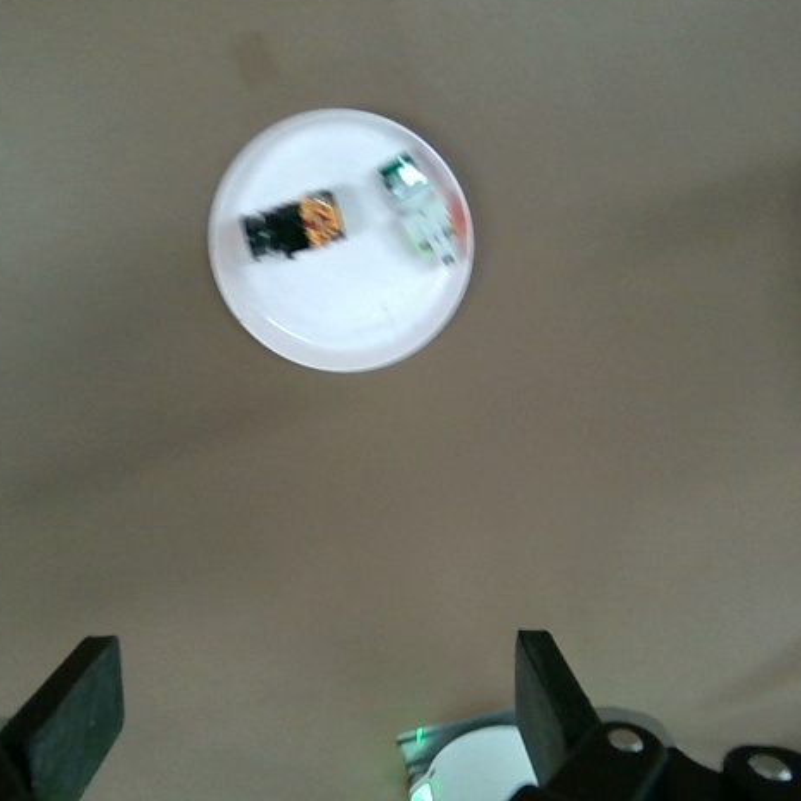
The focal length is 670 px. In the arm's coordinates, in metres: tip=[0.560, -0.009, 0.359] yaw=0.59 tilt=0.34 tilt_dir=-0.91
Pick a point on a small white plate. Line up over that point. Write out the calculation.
Small white plate: at (357, 302)
Where the gripper would land: (337, 274)
Offset right in the picture ≈ 0.014 m
Offset up in the picture ≈ -0.022 m
Picture right, in the arm's axes = (cos(yaw), sin(yaw)) = (cos(0.59), sin(0.59)) = (0.831, 0.556)
Picture up, in the arm's axes = (-sin(yaw), cos(yaw)) = (-0.556, 0.831)
Move = offset right * picture right + offset up * picture up = 0.014 * (0.831, 0.556) + (-0.022) * (-0.556, 0.831) = (0.024, -0.010) m
New position = tip + move = (0.560, -0.009) + (0.024, -0.010) = (0.584, -0.019) m
Distance to move = sqrt(0.024^2 + (-0.010)^2) = 0.026 m
Lined up to begin with (within 0.02 m)? 0.026 >= 0.02, so no
